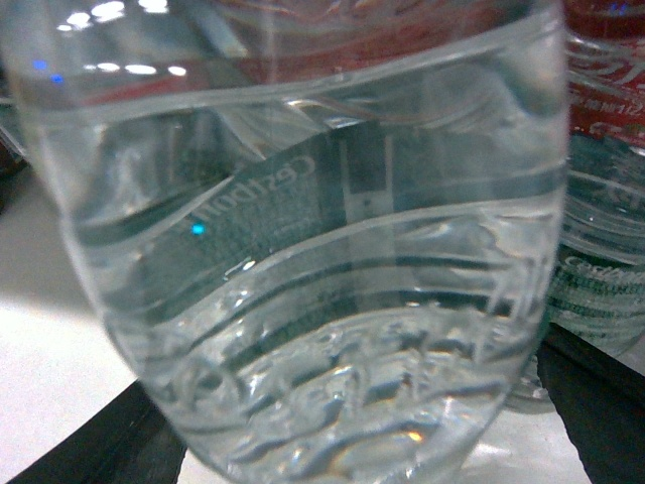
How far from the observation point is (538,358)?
9.7 centimetres

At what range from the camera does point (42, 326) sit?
24.0cm

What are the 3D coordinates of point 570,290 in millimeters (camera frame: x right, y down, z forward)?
(62, 10, 103)

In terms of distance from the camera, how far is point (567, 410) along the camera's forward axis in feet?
0.29

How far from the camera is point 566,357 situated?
0.283ft

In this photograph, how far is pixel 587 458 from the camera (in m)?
0.08

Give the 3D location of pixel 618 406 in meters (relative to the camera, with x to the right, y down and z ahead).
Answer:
(0.054, 0.029, 0.075)

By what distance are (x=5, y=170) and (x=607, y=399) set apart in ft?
1.31

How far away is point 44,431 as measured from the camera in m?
0.20

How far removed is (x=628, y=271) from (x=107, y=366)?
235mm

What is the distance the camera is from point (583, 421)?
0.274 feet

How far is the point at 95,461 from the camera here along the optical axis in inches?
2.45

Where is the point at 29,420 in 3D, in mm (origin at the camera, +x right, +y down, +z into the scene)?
(-153, 87, 204)

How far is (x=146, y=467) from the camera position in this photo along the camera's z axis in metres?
0.07

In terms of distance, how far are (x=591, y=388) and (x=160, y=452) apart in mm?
86
